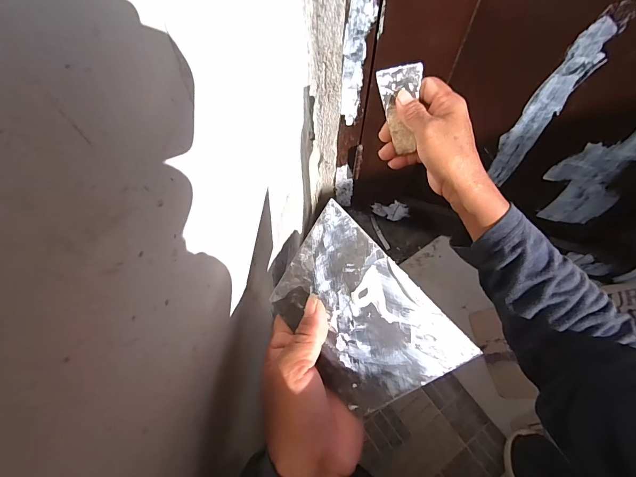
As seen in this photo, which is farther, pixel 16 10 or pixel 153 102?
pixel 153 102

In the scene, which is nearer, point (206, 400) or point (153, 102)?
point (153, 102)

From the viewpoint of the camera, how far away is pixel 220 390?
30.1 cm

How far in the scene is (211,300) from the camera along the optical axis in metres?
0.244

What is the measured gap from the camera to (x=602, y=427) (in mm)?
297

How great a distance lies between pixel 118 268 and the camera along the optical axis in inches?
5.34

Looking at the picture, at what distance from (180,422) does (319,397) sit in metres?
0.091

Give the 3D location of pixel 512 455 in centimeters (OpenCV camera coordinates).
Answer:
(34.1, 38.2, 61.0)

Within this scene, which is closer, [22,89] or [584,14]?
[22,89]

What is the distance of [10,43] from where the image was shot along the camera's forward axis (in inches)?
3.20

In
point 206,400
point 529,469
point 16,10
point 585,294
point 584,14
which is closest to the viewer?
point 16,10

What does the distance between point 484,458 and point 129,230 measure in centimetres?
74.9

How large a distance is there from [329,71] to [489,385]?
2.168 feet

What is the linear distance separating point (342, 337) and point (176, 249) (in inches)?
5.49

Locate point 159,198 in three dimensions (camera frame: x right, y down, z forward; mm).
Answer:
(-71, -18, 155)

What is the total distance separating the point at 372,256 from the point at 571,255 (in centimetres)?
67.3

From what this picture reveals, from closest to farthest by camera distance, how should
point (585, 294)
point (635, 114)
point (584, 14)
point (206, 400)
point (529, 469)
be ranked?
point (206, 400) → point (585, 294) → point (584, 14) → point (635, 114) → point (529, 469)

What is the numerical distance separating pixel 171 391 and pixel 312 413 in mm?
88

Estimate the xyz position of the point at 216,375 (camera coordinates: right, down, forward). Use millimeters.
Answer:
(-82, 111, 281)

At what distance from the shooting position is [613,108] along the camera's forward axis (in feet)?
1.472

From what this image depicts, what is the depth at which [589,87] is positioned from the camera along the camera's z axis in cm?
43.5

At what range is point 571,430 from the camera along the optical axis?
13.22 inches

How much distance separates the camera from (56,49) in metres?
0.093
